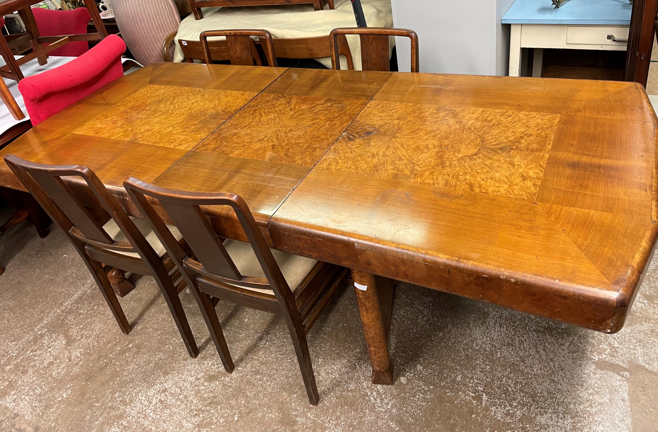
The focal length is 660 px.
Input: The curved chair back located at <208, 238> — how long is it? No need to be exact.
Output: ~2 ft.
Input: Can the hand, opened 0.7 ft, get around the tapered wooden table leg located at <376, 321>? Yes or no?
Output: Yes.
